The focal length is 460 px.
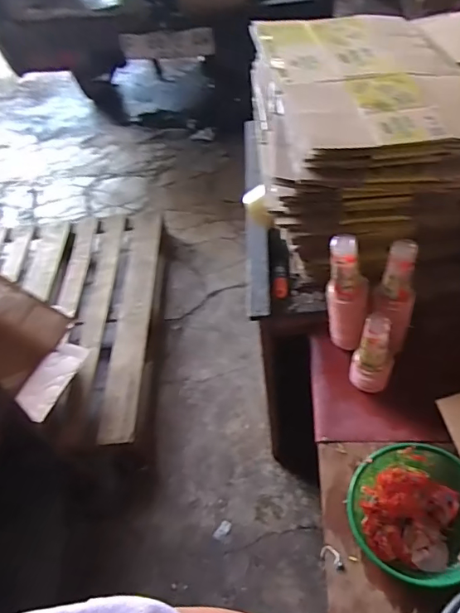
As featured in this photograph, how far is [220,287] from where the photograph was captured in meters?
2.098

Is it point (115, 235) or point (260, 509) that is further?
point (115, 235)

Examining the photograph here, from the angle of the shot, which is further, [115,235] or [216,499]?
[115,235]

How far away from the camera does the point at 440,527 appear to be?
682 mm

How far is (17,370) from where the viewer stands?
140.5cm

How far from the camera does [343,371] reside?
92.9cm

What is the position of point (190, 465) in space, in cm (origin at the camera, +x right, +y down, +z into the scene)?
(-13.4, 53.7, 153.5)

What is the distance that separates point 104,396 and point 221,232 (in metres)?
1.094

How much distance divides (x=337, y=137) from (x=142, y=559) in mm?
1230

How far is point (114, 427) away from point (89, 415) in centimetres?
13.9

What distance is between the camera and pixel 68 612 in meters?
0.296

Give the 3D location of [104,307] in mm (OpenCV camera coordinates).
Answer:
(-489, 11, 1878)

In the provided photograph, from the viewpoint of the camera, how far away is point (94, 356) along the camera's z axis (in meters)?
1.715

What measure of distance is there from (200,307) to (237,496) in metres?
0.857

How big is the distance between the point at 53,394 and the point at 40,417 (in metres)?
0.117

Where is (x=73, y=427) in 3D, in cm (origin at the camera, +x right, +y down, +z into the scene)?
(-52.4, 41.1, 156.8)

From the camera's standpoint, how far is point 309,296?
1.020 metres

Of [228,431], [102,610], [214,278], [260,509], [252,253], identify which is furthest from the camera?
[214,278]

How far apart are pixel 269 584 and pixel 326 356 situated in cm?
78.4

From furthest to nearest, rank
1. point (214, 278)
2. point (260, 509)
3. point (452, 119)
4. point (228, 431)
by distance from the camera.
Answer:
point (214, 278), point (228, 431), point (260, 509), point (452, 119)

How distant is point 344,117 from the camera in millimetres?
849

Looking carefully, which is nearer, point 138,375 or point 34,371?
point 34,371

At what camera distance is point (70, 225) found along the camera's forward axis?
7.369 ft
